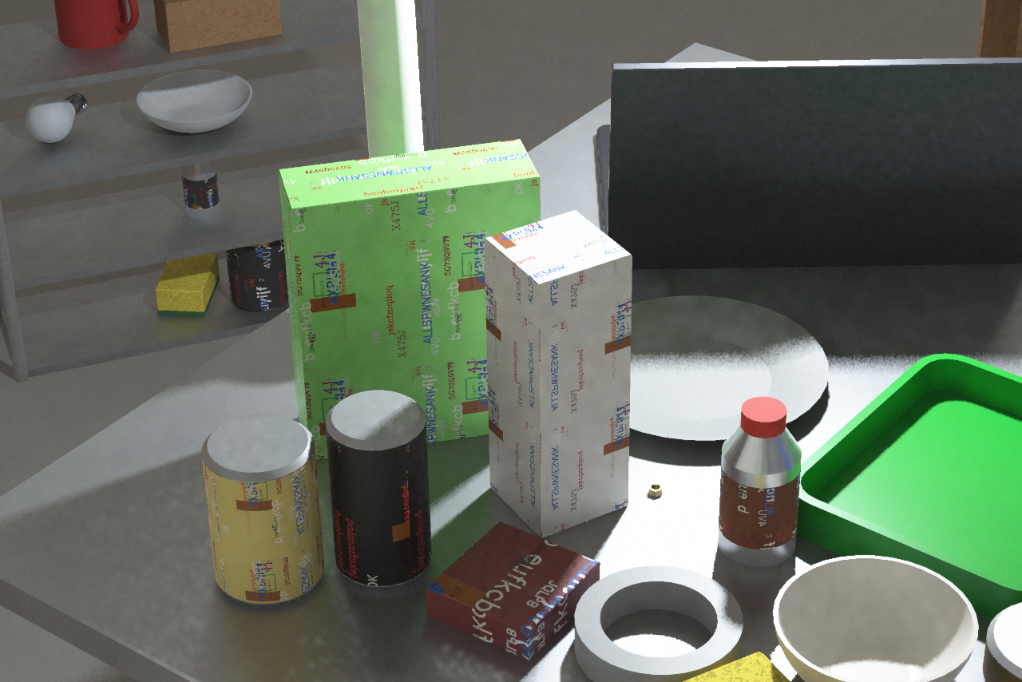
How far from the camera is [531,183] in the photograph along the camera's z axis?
1.579 metres

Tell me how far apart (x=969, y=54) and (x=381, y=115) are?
7.216 ft

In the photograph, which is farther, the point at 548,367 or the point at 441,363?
the point at 441,363

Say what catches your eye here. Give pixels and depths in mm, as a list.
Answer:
- laptop (814, 163): 1787 mm
- plate (716, 365): 1752 mm

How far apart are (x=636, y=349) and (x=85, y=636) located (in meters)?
0.493

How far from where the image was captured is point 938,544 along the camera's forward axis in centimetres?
156.5

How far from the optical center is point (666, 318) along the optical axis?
5.891 feet

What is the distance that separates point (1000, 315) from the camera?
181.2cm

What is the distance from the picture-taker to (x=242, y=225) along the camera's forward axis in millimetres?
2989

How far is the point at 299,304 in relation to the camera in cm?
158.7

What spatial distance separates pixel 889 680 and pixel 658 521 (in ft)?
0.721

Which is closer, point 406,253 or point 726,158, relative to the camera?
point 406,253

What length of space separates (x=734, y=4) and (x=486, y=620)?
8.358 feet

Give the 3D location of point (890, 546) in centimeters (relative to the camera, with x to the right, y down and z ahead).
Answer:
(25.4, 13.8, 152.9)

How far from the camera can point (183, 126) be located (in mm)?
2880

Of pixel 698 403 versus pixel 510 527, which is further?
pixel 698 403

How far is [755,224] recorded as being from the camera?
6.033 feet

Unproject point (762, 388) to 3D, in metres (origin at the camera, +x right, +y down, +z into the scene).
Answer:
(0.190, 0.036, 1.724)
